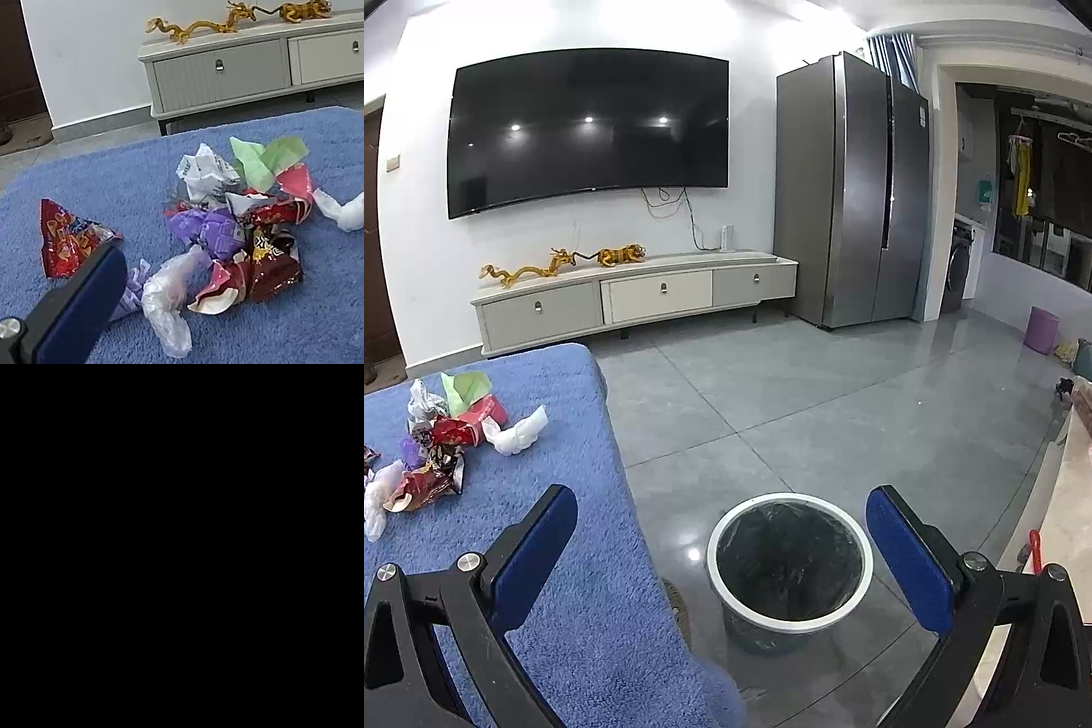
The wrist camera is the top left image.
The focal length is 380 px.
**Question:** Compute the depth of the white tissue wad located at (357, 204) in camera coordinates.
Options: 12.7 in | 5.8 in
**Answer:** 12.7 in

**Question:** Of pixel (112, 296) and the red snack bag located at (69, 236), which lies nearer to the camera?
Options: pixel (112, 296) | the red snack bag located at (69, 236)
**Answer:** pixel (112, 296)

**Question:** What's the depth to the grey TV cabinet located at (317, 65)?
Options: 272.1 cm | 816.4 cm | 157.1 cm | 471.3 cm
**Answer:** 157.1 cm

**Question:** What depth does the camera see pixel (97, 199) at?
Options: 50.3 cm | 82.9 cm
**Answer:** 50.3 cm

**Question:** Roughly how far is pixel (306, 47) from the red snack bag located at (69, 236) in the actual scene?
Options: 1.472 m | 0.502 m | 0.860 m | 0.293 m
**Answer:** 1.472 m

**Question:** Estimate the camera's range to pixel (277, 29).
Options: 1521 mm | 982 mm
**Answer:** 1521 mm

